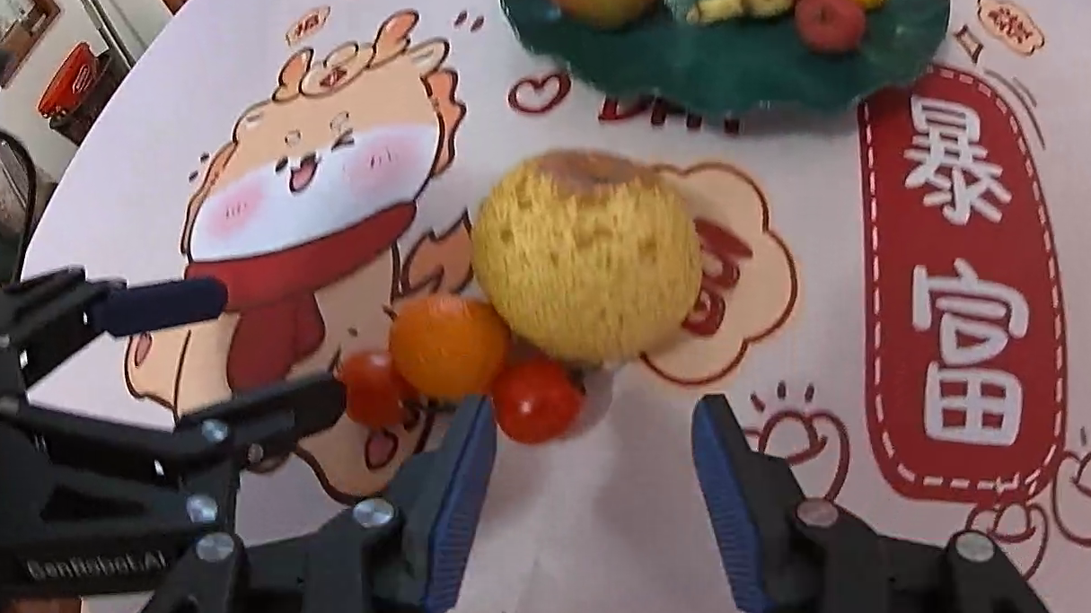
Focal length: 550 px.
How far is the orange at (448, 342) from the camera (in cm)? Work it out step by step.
Actual size: about 3.3 cm
Opposite edges: (437, 400), (458, 296)
Apparent size = sqrt((458 - 437)^2 + (400 - 296)^2) = 106 px
Distance from the camera = focal length * actual size / apparent size = 550 * 3.3 / 106 = 17.1 cm
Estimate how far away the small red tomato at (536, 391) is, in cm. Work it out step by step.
Actual size: about 2.5 cm
Opposite edges: (528, 361), (549, 439)
Apparent size = sqrt((549 - 528)^2 + (439 - 361)^2) = 81 px
Distance from the camera = focal length * actual size / apparent size = 550 * 2.5 / 81 = 17.0 cm
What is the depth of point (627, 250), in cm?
14.2
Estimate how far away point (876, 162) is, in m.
0.206
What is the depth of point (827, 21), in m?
0.213
